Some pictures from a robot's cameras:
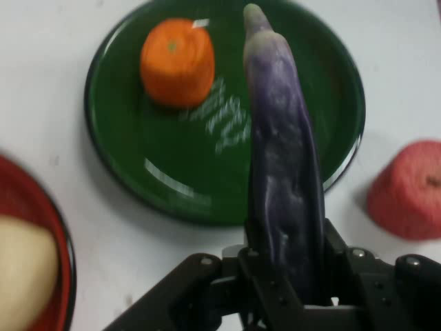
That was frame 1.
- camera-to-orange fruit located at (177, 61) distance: 12.8in
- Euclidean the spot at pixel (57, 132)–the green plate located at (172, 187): 4.5in
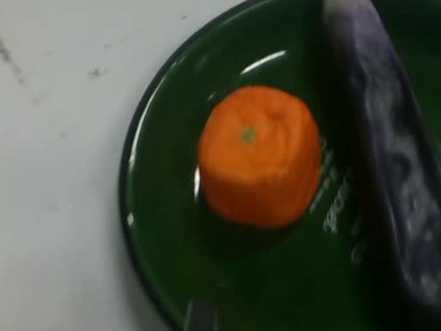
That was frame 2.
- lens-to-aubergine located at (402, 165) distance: 12.8in
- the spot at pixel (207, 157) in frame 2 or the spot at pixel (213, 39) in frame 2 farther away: the spot at pixel (213, 39) in frame 2
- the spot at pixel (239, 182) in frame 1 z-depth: 13.5in
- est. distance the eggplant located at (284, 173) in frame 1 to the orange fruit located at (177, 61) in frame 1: 7.5in
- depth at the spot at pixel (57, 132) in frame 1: 14.2in
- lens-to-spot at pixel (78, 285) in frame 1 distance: 12.4in
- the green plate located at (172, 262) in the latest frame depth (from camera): 13.6in
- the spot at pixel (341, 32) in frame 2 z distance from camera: 14.2in
